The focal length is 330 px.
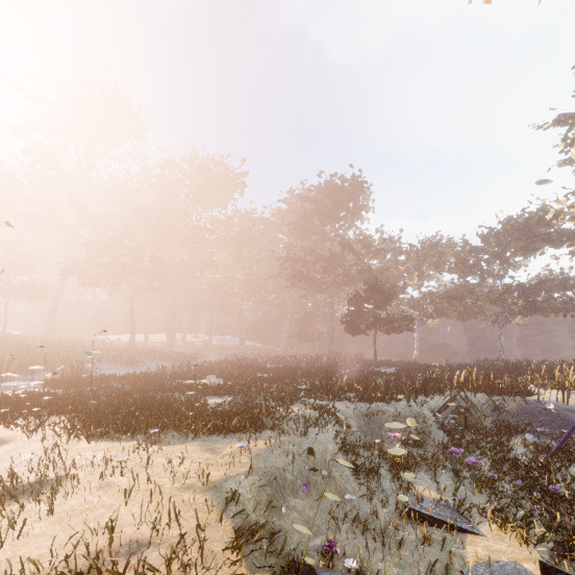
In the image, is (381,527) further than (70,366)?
No

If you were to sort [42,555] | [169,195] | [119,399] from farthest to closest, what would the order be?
[169,195], [119,399], [42,555]

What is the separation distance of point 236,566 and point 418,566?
2.69 meters

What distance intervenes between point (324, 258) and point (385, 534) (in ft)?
133

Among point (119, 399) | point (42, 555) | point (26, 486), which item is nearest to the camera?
point (42, 555)

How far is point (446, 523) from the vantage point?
19.8 feet

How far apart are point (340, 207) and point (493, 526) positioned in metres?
44.7

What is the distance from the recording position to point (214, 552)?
378cm

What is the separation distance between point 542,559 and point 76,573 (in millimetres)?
6768

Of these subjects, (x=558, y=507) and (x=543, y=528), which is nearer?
(x=543, y=528)

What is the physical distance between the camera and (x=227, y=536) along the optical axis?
433 cm

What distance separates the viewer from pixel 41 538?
14.0 ft

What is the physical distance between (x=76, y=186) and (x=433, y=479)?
51.7m

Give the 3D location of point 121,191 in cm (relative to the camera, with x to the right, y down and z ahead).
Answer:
(-2481, -1419, 4971)

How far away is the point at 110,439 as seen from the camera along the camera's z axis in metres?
8.18

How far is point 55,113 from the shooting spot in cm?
4891

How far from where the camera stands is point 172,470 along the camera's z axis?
246 inches

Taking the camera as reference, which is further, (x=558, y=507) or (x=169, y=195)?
(x=169, y=195)

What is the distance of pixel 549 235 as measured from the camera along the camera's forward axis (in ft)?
122

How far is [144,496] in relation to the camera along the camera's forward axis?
17.3ft

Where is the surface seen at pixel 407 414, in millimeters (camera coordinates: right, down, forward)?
(4550, 4841, 12560)

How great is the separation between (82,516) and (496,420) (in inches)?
586

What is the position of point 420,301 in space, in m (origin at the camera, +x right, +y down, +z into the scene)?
(19.73, 2.27, 50.38)
